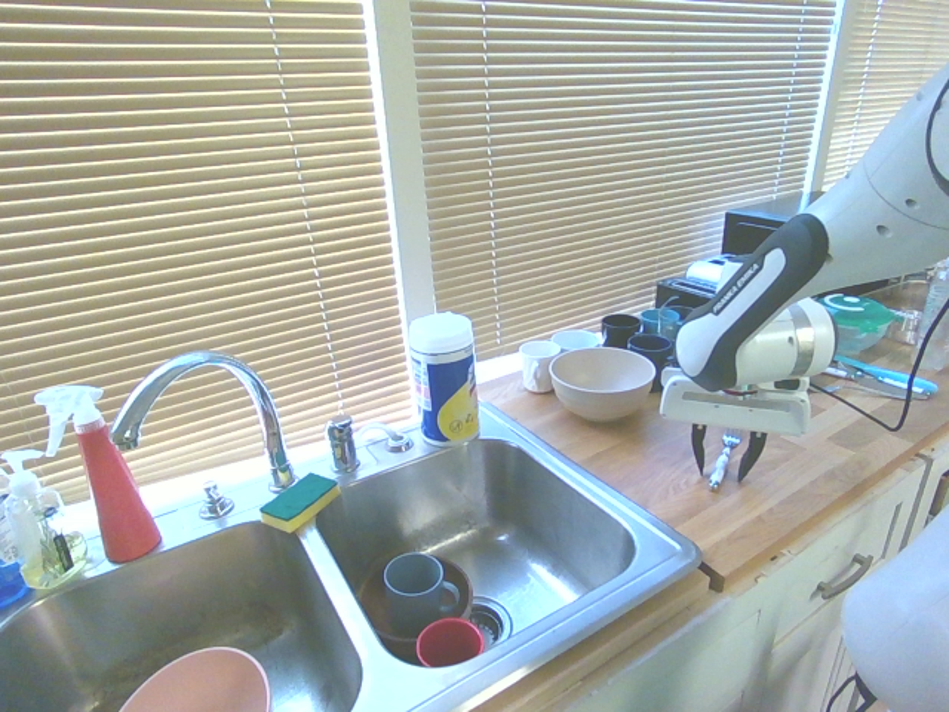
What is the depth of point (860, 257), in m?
0.50
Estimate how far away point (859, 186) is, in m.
0.49
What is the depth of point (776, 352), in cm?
65.7
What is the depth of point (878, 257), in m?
0.49
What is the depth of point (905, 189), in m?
0.45
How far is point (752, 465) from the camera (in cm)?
86.9
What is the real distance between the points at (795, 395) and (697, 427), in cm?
14.2
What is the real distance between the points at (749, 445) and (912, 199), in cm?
48.1
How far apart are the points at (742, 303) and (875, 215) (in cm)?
14.5
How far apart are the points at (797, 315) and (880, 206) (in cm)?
21.0
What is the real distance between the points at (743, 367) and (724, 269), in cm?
16.1
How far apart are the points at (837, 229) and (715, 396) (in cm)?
37.1
